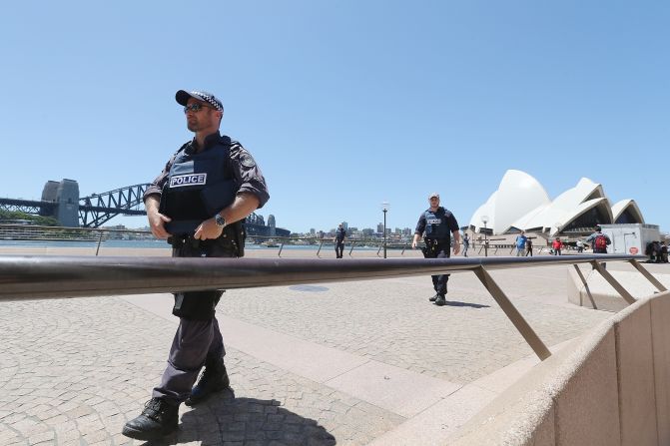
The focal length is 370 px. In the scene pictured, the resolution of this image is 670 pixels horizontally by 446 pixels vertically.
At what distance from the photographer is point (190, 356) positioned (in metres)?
2.04

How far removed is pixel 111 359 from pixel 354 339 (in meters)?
2.29

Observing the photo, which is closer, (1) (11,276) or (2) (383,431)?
(1) (11,276)

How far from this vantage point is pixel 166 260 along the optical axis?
87 centimetres

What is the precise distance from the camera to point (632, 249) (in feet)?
70.0

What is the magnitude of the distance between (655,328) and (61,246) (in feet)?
63.9

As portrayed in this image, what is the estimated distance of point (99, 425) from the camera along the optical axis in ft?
6.93

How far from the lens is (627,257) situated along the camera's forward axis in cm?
480

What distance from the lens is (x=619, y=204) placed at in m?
63.0

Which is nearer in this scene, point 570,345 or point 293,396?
point 570,345

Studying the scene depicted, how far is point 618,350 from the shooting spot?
1.90 meters

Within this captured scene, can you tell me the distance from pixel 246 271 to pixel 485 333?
4.14 metres

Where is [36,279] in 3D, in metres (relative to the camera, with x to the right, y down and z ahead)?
(-0.55, 0.10, 0.69)

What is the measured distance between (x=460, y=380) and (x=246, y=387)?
5.37 ft

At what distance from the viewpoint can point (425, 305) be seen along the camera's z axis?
245 inches

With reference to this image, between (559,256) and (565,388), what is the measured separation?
2.47 m

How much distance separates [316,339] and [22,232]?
49.3ft

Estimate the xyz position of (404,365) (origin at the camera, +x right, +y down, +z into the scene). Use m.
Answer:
(0.61, 1.24, 3.23)

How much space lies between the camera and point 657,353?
287cm

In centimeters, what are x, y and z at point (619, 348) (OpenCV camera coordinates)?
(146, 64, 191)

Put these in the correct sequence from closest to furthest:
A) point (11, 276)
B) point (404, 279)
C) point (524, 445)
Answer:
point (11, 276), point (524, 445), point (404, 279)

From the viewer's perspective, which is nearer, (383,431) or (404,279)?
(383,431)

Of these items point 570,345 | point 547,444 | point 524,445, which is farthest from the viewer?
point 570,345
